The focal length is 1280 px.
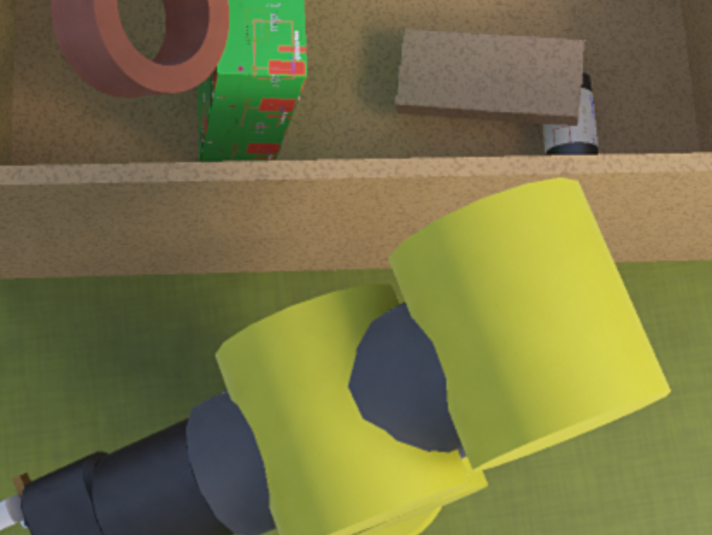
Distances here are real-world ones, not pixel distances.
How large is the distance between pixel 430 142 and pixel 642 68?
0.657ft

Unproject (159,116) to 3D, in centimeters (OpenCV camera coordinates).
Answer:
(-16.2, -12.5, 106.2)

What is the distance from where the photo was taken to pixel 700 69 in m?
1.083

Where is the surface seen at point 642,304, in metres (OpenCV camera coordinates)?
(0.235, 0.030, 1.052)

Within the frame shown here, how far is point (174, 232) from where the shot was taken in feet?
3.027

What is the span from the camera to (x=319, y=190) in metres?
0.850

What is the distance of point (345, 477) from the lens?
600mm

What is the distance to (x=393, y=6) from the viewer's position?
110.5 cm

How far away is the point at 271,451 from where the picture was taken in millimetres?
622

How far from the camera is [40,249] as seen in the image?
3.109 feet

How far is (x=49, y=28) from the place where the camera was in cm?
107.6
